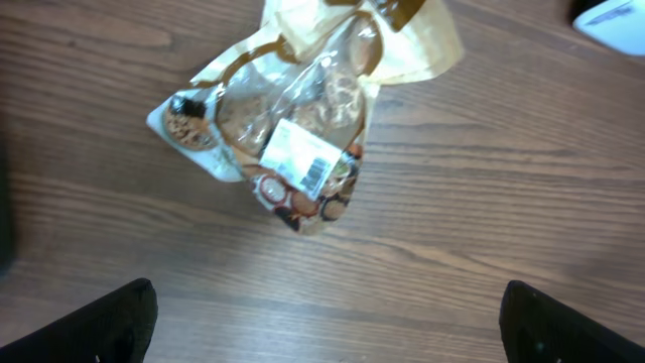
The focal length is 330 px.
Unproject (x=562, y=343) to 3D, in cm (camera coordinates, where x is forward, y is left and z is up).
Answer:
(6.7, -4.9, -3.3)

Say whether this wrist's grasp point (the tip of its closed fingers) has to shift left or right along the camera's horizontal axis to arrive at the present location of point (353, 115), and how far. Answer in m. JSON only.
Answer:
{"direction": "right", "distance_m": 0.022}

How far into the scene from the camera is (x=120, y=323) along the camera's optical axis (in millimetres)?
80

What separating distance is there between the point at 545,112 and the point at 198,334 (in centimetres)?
37.3

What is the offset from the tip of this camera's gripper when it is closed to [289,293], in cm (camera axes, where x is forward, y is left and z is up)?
(19.3, 2.9, -6.5)

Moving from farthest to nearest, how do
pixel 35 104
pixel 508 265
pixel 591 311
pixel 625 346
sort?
1. pixel 591 311
2. pixel 508 265
3. pixel 35 104
4. pixel 625 346

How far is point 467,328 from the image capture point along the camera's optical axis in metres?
0.329

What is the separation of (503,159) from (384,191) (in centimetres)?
11.9

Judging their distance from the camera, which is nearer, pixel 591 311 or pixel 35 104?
pixel 35 104

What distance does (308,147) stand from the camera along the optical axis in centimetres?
21.9

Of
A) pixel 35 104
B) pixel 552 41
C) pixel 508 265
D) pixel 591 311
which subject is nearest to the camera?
pixel 35 104

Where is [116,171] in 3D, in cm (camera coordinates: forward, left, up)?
(24.6, 15.7, 0.8)

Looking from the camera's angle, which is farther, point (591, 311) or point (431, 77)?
point (591, 311)

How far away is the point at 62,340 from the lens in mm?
64

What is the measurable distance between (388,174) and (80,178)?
24.3 centimetres

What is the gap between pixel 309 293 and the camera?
0.292m

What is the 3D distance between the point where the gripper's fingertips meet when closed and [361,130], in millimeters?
165

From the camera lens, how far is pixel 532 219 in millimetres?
321

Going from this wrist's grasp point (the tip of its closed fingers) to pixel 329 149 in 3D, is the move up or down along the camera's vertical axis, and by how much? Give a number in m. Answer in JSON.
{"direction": "up", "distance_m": 0.056}

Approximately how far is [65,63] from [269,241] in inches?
7.78

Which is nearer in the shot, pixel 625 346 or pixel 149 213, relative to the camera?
pixel 625 346

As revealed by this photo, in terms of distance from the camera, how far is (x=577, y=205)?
32.8 cm

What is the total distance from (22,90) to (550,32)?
1.397 feet

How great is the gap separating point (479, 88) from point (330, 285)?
220 mm

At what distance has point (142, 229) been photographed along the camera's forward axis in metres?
0.257

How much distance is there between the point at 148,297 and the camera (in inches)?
3.62

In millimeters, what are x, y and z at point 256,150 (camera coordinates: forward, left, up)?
(218, 45, 21)
